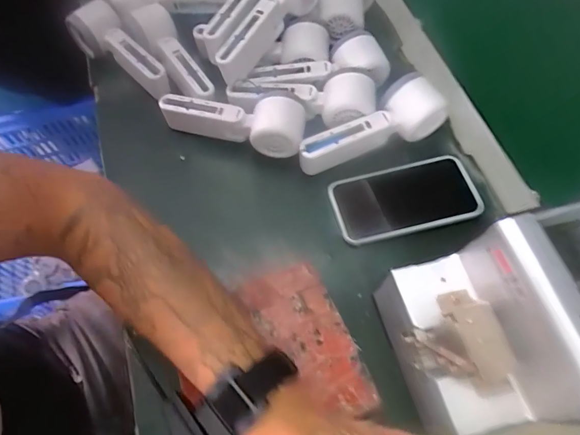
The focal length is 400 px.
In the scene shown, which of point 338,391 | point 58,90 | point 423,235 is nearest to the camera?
point 338,391

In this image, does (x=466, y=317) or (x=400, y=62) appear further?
(x=400, y=62)

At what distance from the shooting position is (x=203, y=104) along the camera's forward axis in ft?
1.47

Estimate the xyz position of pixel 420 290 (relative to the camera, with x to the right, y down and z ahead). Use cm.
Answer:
(10.1, 5.8, 32.4)

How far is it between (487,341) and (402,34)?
15.92 inches

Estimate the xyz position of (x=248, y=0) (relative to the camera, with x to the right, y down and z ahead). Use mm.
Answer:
(-48, -246, 448)

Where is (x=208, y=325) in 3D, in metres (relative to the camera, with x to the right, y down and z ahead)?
(-0.055, 0.072, 0.262)

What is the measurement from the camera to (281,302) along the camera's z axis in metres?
0.36

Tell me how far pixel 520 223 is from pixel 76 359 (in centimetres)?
48.8

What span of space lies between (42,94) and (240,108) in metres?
0.65

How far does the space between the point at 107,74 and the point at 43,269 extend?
2.191 ft

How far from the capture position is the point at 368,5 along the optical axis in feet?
1.76

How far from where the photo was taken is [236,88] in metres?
0.46

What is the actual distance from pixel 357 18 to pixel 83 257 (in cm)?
46.8

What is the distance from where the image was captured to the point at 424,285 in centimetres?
32.5

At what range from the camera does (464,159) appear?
0.46m

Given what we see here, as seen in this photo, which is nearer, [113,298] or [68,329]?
[113,298]

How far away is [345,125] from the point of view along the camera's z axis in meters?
0.44

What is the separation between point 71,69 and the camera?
759mm

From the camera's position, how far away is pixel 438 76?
56.0 cm

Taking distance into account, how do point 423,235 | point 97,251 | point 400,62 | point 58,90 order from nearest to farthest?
1. point 97,251
2. point 423,235
3. point 400,62
4. point 58,90

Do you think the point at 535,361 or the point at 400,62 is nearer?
the point at 535,361

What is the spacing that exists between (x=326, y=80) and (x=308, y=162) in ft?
0.35
